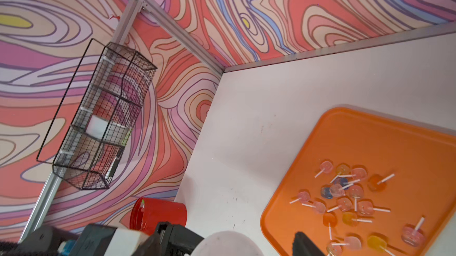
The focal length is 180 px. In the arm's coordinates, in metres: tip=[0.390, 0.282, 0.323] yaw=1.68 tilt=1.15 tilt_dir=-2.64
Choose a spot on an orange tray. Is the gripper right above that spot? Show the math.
Orange tray: pixel (436, 164)
Going straight down, the gripper lands at: (349, 252)
Gap right in the picture: about 0.146 m
Gap up in the picture: about 0.106 m
Picture right, in the arm's axes = (cos(yaw), sin(yaw)) = (cos(1.68), sin(1.68)) = (-0.109, 0.994)
Picture up, in the arm's axes = (-sin(yaw), cos(yaw)) = (-0.994, -0.109)
Move = gap right * picture right + gap up * picture up = 0.146 * (-0.109, 0.994) + 0.106 * (-0.994, -0.109) = (-0.121, 0.134) m
New position = tip + move = (0.390, 0.282) + (-0.121, 0.134) = (0.269, 0.416) m
Distance to move = sqrt((-0.121)^2 + 0.134^2) = 0.181 m
Lined up (within 0.02 m)? 0.181 >= 0.02, so no
